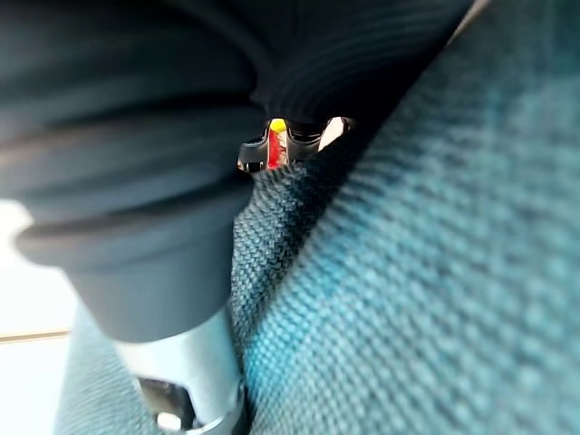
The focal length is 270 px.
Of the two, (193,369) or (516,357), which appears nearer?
(516,357)

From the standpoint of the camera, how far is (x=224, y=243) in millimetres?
65

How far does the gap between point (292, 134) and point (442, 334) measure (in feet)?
0.32

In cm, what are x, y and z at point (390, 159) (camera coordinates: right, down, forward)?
(2.4, -1.5, 6.2)

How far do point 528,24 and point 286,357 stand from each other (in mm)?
88

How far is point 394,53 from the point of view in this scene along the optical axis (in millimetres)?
62

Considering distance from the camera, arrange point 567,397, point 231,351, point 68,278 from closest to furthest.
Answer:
point 567,397
point 68,278
point 231,351

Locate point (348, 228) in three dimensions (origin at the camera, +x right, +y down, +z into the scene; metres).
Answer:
(0.016, 0.000, 0.068)

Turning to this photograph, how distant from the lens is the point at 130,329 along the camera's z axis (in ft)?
0.21

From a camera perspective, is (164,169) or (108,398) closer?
(164,169)

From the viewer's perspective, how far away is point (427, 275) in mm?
50

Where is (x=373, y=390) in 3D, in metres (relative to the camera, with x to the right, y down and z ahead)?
(0.018, 0.031, 0.053)

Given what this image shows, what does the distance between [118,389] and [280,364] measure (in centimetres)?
6.2

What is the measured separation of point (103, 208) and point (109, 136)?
0.01 m

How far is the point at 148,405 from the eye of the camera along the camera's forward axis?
7.7cm

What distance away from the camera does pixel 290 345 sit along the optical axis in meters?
0.08

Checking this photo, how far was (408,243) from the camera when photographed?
55 millimetres

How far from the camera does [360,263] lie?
0.208ft

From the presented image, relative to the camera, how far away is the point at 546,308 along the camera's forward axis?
3.6 cm

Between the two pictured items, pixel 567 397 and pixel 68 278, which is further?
pixel 68 278

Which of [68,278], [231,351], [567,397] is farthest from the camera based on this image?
[231,351]

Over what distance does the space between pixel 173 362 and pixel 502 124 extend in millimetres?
85
